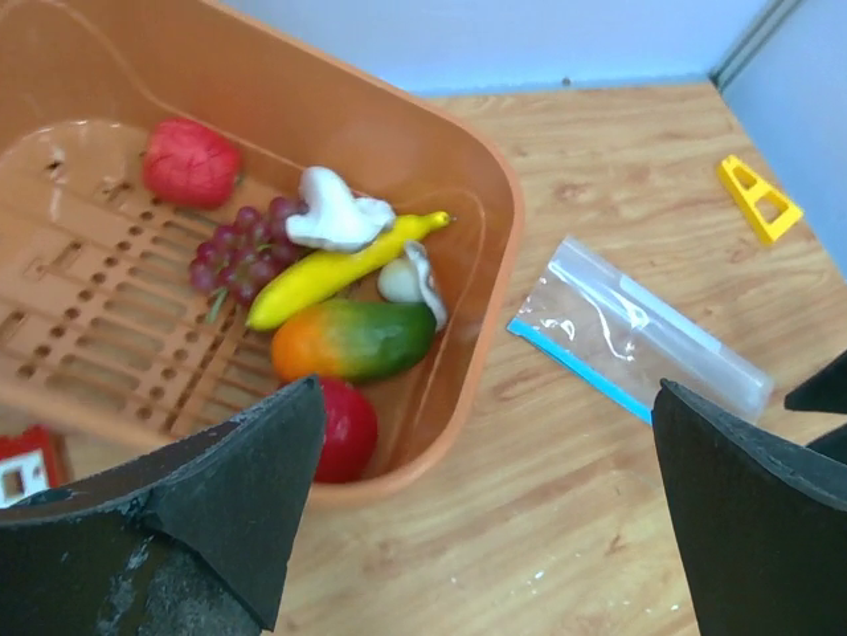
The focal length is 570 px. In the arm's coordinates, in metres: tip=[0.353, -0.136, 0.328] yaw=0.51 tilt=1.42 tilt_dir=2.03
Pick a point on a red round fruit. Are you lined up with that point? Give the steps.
Red round fruit: pixel (346, 427)
Spot straight below the gripper: (351, 555)
Offset right in the image ≈ -0.023 m
Offset up in the image ≈ 0.060 m
Image right, in the arm's axes = (cos(yaw), sin(yaw)) = (cos(0.51), sin(0.51)) = (0.873, 0.488)
Image up, in the arm's axes = (-sin(yaw), cos(yaw)) = (-0.488, 0.873)
Move = offset right * image right + offset up * image up = -0.023 * (0.873, 0.488) + 0.060 * (-0.488, 0.873) = (-0.049, 0.041) m
Goal = tip + move = (0.353, -0.136) + (-0.049, 0.041) = (0.304, -0.095) m
Length of the move = sqrt((-0.049)^2 + 0.041^2) = 0.064 m
Lined up (within 0.02 m)? 0.064 >= 0.02, so no
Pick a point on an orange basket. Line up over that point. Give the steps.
Orange basket: pixel (494, 213)
Spot straight below the gripper: (351, 555)
Offset right in the image ≈ 0.056 m
Offset up in the image ≈ 0.211 m
Image right, in the arm's axes = (cos(yaw), sin(yaw)) = (cos(0.51), sin(0.51)) = (0.873, 0.488)
Image up, in the arm's axes = (-sin(yaw), cos(yaw)) = (-0.488, 0.873)
Move = offset right * image right + offset up * image up = 0.056 * (0.873, 0.488) + 0.211 * (-0.488, 0.873) = (-0.054, 0.212) m
Goal = tip + move = (0.353, -0.136) + (-0.054, 0.212) = (0.299, 0.076) m
Length of the move = sqrt((-0.054)^2 + 0.212^2) = 0.219 m
Lined up to begin with (within 0.02 m)? 0.219 >= 0.02, so no
